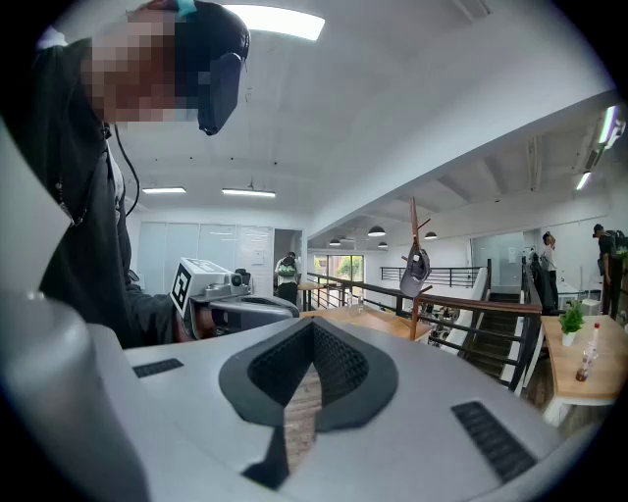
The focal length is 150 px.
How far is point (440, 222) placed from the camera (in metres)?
4.539

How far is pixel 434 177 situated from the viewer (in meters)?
1.222

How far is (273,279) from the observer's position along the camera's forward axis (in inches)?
175.53

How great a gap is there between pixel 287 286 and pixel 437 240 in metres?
5.716

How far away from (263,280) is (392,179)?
4134mm

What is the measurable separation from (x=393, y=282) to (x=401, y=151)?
19.990 ft

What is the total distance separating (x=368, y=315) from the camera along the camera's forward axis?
1.368m

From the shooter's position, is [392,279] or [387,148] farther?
[392,279]

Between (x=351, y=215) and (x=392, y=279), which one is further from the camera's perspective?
(x=392, y=279)

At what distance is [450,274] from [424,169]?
5.192m

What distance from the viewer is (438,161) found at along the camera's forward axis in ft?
3.436

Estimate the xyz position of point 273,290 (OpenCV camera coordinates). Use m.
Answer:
(-1.284, 1.314, 4.393)

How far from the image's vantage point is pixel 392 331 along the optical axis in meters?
0.964

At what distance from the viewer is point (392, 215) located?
454.1 cm

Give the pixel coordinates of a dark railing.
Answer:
(472,306)

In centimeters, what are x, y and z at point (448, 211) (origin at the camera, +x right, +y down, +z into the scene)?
(475.8, -131.5, 412.7)

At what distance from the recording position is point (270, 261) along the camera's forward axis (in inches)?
174.20
